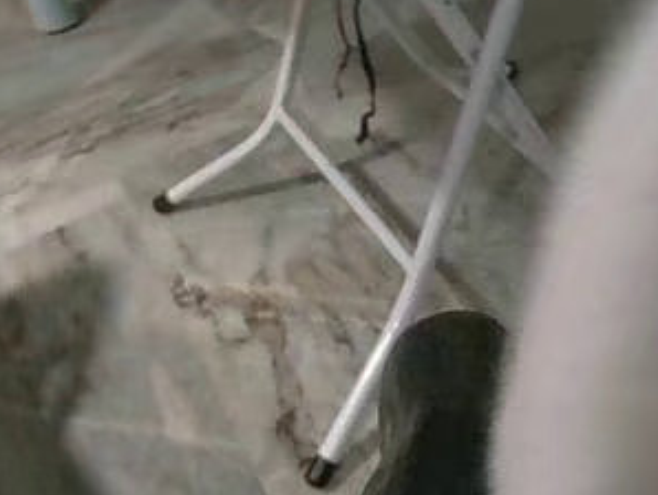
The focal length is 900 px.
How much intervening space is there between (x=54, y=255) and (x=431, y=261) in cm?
59.3

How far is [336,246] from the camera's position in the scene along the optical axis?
118.9cm

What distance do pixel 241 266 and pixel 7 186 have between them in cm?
42.9

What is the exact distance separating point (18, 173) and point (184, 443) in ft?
2.012

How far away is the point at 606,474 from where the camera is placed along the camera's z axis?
63 millimetres

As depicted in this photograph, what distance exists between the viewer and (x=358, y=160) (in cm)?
131.0

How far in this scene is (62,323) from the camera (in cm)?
117.5

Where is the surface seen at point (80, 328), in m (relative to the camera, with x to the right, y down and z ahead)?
(-0.303, 0.103, 1.163)

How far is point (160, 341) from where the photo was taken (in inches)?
44.16

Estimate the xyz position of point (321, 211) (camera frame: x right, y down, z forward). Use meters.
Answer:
(-0.006, -0.047, 1.243)

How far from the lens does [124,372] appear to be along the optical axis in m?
1.096

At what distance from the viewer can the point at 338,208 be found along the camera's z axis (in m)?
1.240

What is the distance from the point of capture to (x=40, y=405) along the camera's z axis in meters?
1.083

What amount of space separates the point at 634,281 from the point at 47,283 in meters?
1.224

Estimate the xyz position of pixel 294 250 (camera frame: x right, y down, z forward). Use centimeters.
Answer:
(-4.1, 0.6, 119.7)

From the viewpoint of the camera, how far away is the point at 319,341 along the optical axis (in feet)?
3.521
